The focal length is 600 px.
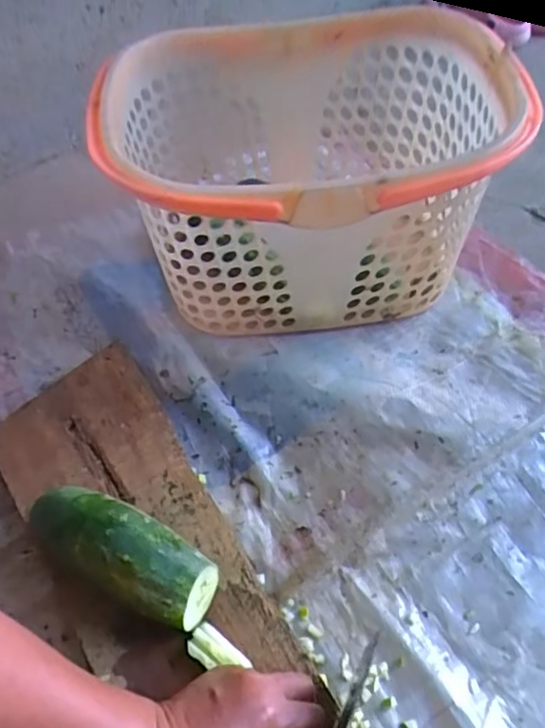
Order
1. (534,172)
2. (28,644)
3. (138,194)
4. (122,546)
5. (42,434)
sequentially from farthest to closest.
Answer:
1. (534,172)
2. (42,434)
3. (138,194)
4. (122,546)
5. (28,644)

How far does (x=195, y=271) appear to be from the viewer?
2.017ft

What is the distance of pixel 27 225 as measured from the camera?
80.2 cm

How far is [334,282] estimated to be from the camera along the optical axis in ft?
2.048

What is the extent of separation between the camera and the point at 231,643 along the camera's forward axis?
469 mm

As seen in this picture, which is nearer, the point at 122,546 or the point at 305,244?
the point at 122,546

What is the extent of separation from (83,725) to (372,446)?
0.339m

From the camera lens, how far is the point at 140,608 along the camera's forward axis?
46.1cm

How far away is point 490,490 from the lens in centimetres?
55.3

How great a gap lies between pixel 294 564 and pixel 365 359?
9.38 inches

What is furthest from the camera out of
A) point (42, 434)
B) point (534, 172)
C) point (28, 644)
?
point (534, 172)

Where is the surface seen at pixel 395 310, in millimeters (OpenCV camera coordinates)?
(139, -61, 683)

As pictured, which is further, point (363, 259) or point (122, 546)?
point (363, 259)

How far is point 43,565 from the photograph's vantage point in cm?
53.4

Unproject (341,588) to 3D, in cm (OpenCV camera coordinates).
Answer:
(5.9, 19.4, 51.7)

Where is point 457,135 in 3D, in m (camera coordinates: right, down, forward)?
(0.213, -0.263, 0.701)

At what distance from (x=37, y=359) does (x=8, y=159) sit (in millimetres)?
402

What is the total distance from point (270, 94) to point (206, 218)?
1.031ft

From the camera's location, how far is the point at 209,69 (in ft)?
2.362

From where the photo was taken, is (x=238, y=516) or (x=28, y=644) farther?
(x=238, y=516)

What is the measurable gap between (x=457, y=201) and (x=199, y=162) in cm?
38.0

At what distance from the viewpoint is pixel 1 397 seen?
25.55 inches

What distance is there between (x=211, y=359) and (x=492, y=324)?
317mm
